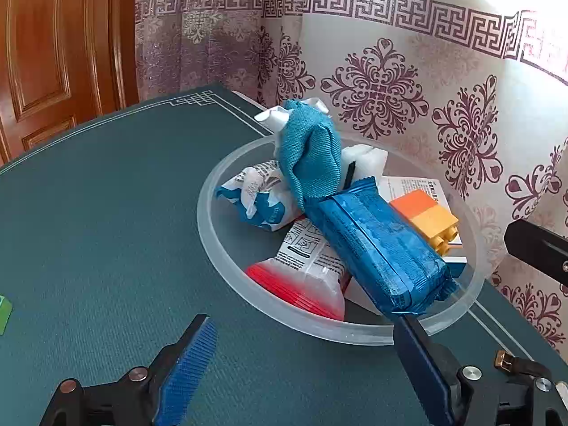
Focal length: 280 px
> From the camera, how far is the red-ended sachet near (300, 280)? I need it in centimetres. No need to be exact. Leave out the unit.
16
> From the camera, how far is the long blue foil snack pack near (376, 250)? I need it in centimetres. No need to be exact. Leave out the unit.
14
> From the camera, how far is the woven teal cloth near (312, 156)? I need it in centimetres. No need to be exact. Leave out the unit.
16
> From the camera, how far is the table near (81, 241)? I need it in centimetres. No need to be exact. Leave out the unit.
18
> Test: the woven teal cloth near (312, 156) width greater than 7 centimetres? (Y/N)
N
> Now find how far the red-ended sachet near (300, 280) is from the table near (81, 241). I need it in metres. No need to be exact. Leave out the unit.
0.20
